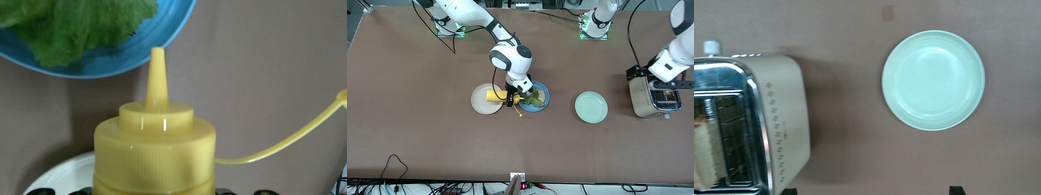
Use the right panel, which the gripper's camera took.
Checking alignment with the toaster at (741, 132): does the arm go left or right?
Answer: left
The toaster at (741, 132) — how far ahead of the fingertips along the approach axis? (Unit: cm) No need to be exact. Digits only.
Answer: 22
